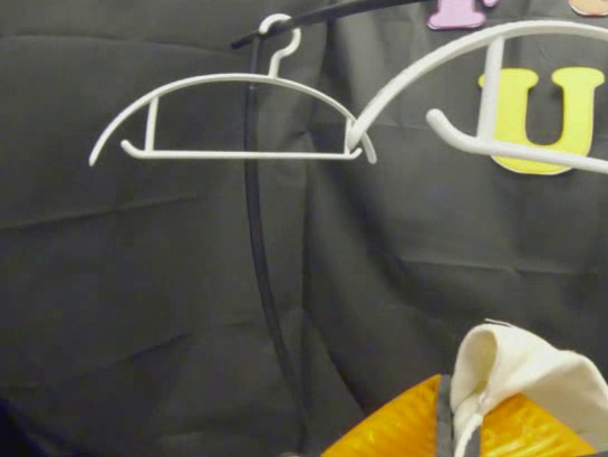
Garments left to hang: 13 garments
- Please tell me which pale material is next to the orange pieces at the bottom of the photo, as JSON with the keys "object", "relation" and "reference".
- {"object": "cream fabric", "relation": "next to", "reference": "orange pieces"}
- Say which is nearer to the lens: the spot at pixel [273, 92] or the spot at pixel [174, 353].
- the spot at pixel [174, 353]
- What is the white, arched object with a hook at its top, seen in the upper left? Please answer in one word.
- Hanger
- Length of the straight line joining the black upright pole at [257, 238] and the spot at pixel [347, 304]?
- 67.4 cm
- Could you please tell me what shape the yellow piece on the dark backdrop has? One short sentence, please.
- The yellow piece is shaped like the letter U.
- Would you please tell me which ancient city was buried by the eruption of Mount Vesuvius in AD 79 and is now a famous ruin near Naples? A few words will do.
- The Roman city of Pompeii
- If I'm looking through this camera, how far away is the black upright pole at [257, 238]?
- 53.7 cm
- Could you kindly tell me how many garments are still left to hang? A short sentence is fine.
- There are 13 garments left to hang.
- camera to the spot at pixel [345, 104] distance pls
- 107.8 cm
